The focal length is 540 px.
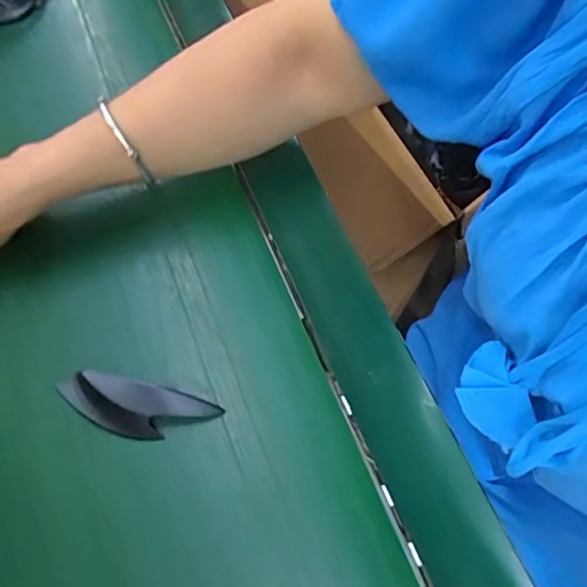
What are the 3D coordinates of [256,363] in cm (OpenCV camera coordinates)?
(-2.4, 4.7, 36.2)

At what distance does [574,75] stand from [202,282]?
0.259 metres

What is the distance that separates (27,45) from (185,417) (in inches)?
18.23

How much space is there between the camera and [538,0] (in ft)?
0.687

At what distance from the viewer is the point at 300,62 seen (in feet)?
1.171

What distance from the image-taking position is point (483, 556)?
11.01 inches

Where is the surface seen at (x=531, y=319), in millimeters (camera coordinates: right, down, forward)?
(107, 12, 234)

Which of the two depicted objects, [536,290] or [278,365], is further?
[278,365]

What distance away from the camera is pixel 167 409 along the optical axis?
0.330 m

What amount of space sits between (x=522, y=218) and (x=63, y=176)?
28.7 centimetres

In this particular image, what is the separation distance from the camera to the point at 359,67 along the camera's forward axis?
0.354 metres

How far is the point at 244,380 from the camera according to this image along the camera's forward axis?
0.358 metres

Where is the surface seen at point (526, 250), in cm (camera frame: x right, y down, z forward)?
(10.3, -1.9, 23.0)

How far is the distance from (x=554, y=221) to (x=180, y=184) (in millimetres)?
271

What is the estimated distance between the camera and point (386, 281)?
61.2 cm

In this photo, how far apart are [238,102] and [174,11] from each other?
0.232 m

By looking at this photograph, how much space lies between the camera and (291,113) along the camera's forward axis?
0.380 meters

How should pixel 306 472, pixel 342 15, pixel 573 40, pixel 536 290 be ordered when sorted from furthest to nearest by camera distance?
1. pixel 306 472
2. pixel 342 15
3. pixel 536 290
4. pixel 573 40

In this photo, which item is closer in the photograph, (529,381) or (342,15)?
(529,381)

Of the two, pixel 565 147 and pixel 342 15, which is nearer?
pixel 565 147

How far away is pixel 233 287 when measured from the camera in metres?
0.382

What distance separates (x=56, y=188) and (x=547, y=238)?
304 mm

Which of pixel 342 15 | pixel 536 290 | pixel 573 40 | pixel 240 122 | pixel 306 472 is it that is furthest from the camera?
pixel 240 122
